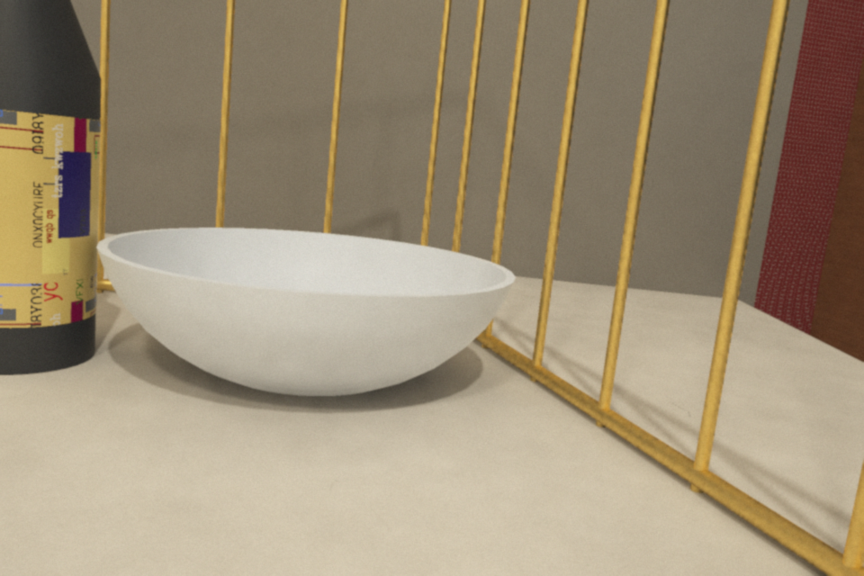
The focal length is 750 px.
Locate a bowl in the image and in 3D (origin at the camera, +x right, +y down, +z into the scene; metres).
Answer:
(298,321), at (-0.035, 0.009, 0.197)

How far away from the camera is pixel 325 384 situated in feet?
0.724

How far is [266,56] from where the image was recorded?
521 millimetres

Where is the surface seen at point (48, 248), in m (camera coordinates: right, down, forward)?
(-0.117, -0.012, 0.228)

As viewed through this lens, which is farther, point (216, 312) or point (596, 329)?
point (596, 329)

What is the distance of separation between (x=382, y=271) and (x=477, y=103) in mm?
241

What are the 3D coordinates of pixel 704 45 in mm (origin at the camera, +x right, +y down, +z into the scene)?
(186, -166, 510)

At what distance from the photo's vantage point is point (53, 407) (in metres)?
0.207

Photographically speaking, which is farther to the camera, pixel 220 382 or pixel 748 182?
pixel 220 382

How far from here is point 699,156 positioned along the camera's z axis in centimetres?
52.2

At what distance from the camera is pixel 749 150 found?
0.180 meters

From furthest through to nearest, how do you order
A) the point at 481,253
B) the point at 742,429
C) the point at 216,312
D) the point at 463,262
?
the point at 481,253 → the point at 463,262 → the point at 742,429 → the point at 216,312

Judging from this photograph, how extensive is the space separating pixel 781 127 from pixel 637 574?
1.477 feet

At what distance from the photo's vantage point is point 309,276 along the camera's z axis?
32.0cm

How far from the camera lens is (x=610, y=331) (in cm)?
23.2

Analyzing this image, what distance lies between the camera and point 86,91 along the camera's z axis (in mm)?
232

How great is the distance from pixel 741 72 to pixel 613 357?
14.24 inches

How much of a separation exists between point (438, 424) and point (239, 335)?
65mm
